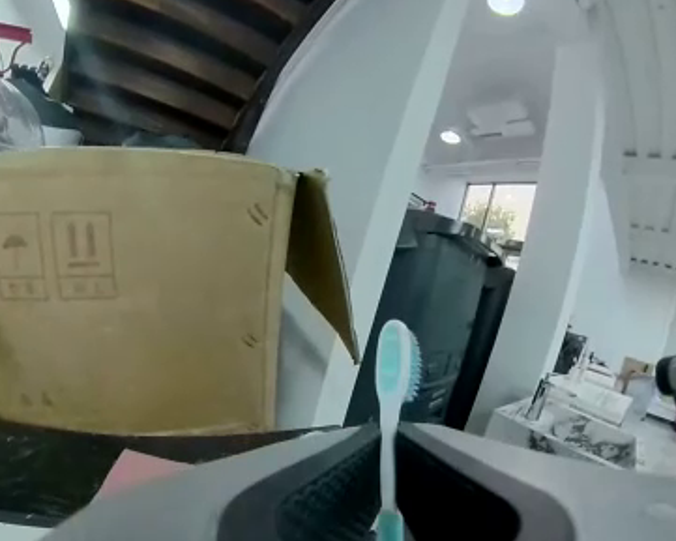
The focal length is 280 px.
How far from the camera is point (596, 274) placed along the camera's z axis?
3.99 m

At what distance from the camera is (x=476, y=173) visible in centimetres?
584.8

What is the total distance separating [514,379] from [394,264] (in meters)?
0.74

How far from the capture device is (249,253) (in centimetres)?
24.8

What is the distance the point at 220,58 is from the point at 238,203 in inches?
74.25

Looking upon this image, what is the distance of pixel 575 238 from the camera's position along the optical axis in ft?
2.92

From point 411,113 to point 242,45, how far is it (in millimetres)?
1356

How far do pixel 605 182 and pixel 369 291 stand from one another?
3043mm

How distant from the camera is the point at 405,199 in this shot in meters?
0.66

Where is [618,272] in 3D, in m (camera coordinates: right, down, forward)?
(5.152, -0.030, 3.681)

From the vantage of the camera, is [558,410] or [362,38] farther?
[362,38]

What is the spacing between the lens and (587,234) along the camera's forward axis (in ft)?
3.08

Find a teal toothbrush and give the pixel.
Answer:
[394, 371]

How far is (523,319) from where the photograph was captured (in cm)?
101.4

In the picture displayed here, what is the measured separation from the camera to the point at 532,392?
0.90m

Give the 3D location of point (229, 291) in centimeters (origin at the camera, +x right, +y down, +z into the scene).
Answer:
(-9.8, 1.8, 25.2)

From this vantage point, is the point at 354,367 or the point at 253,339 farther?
the point at 354,367

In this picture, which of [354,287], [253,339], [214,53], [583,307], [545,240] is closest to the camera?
[253,339]
